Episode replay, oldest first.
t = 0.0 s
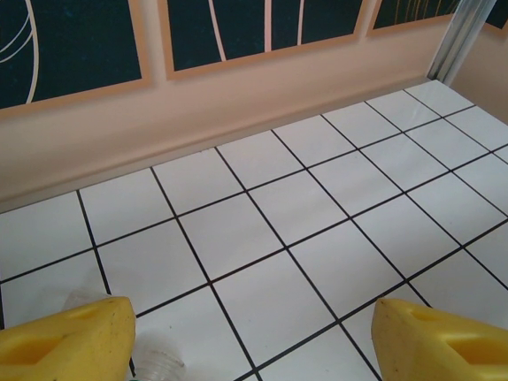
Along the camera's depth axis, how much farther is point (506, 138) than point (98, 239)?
0.187 m.

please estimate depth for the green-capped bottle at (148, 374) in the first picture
0.280 m.

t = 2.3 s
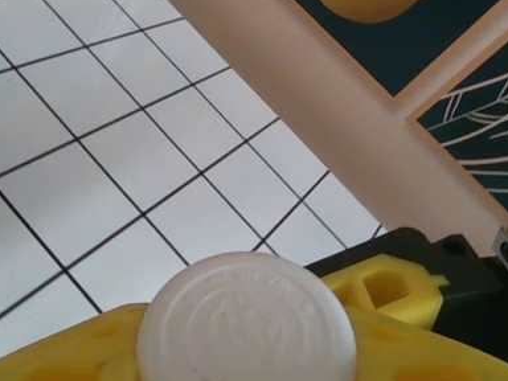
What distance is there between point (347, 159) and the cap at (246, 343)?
0.718 m.

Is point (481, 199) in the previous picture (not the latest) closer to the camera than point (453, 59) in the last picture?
Yep.

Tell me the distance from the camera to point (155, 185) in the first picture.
0.470 m.

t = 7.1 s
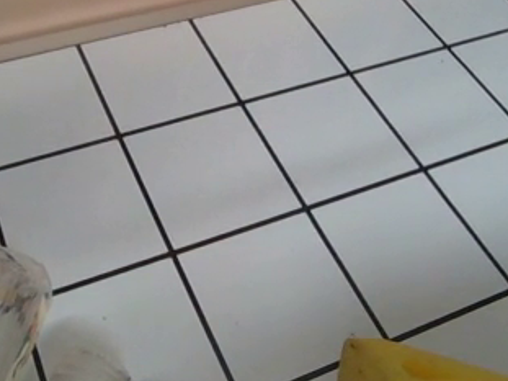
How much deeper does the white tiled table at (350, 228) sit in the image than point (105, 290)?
0.060 m.

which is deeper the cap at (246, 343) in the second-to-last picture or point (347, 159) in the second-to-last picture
Point (347, 159) in the second-to-last picture.

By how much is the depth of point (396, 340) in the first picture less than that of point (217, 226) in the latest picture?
0.356 m.

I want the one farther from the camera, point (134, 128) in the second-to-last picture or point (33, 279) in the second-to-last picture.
Point (134, 128) in the second-to-last picture.

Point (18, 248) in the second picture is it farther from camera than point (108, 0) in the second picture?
Nope.

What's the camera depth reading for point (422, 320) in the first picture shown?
0.077 m.

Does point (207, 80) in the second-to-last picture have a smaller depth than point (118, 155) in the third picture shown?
Nope.

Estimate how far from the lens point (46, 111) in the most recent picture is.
0.460 m.

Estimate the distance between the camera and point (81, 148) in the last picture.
0.449 m.

